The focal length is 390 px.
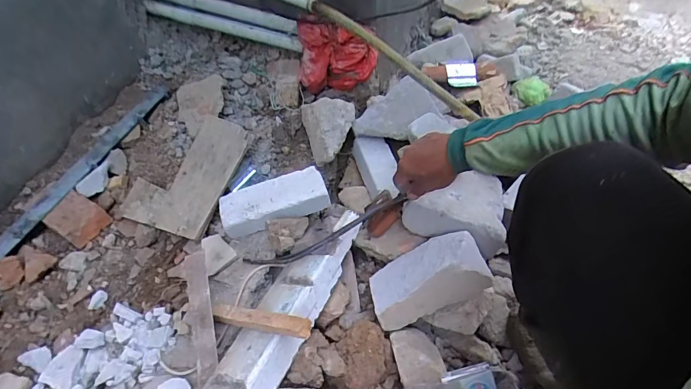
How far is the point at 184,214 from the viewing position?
73.8 cm

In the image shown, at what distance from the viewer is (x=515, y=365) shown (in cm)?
66.6

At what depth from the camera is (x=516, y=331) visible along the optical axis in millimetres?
666

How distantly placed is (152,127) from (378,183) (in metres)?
0.535

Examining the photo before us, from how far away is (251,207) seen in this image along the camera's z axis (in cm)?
71.3

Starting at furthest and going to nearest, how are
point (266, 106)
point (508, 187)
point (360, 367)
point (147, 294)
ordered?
point (266, 106) → point (508, 187) → point (147, 294) → point (360, 367)

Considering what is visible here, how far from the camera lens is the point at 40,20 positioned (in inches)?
29.34

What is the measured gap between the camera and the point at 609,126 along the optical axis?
16.94 inches

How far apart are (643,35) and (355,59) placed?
51.47 inches

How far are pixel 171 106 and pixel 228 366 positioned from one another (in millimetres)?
634

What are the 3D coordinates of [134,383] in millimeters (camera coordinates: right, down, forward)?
(-324, 290, 595)

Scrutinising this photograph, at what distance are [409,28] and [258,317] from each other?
1062mm

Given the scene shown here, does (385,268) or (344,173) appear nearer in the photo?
(385,268)

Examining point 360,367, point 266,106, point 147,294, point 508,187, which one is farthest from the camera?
point 266,106

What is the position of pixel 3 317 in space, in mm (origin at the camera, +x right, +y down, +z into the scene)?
(-588, 212, 662)

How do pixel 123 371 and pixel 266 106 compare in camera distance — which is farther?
pixel 266 106

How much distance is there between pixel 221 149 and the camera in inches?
30.67

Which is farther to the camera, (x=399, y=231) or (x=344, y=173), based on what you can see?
(x=344, y=173)

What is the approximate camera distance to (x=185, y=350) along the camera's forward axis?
0.626m

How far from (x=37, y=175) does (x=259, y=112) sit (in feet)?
1.573

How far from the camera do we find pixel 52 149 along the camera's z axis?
82.9 cm

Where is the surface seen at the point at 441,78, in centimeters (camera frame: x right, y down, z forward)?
(27.4, -33.4, 112.0)

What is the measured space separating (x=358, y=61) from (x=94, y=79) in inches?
23.56
